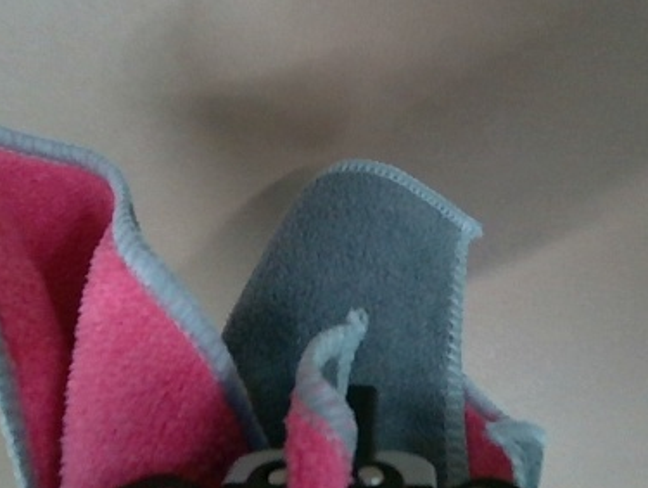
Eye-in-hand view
The distance separating the cloth seen at (163, 336) and point (550, 433) is roughly 240 mm.
In camera coordinates, the cloth seen at (163, 336) has a depth of 138 mm.
The Euclidean distance from point (467, 175) to point (358, 203) measures 66 mm.
